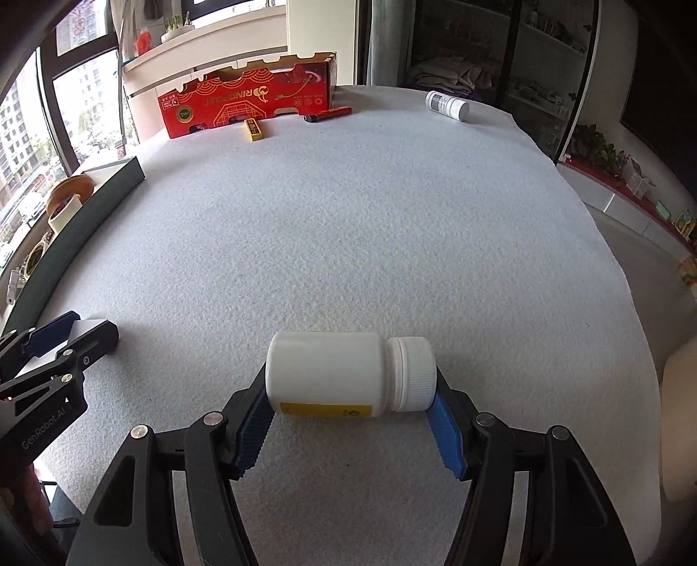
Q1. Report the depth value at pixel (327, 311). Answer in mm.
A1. 144 mm

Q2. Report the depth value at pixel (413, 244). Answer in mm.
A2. 174 mm

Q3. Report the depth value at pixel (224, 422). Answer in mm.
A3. 70 mm

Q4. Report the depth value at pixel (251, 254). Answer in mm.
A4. 168 mm

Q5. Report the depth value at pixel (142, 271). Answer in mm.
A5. 160 mm

